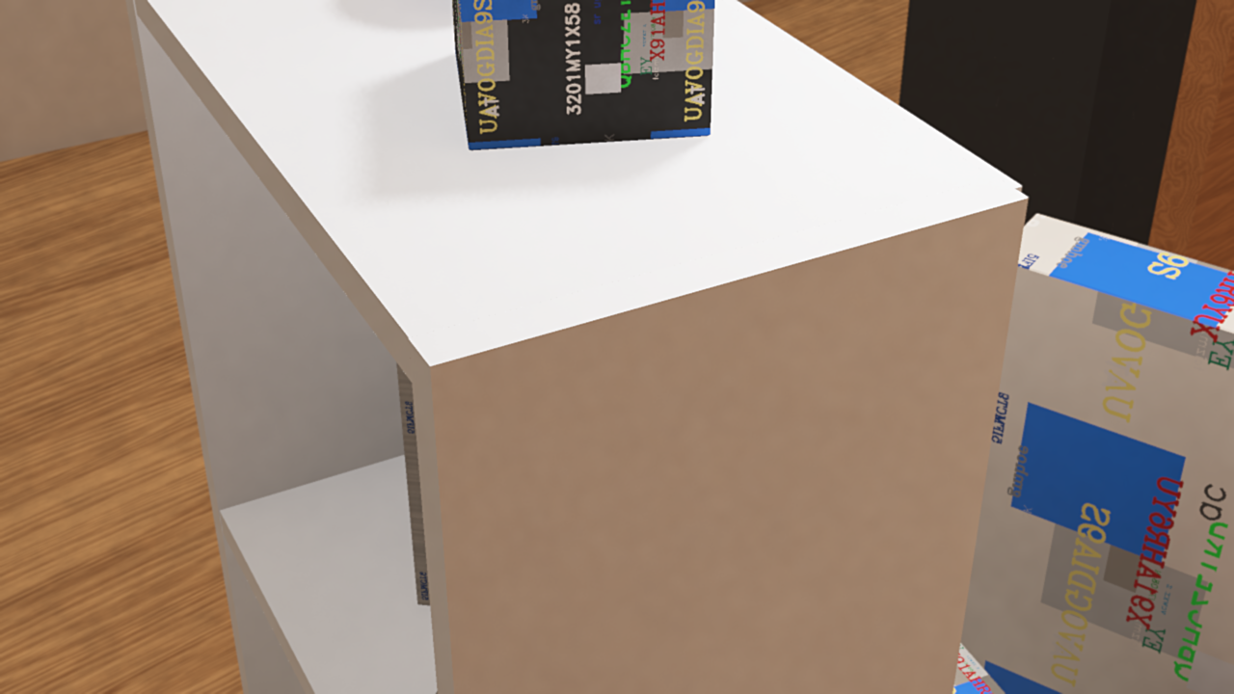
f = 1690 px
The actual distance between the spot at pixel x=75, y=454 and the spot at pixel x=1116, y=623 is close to 198 cm.
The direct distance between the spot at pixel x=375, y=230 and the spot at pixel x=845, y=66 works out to 339 cm.
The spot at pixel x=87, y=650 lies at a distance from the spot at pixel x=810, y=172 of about 193 cm.
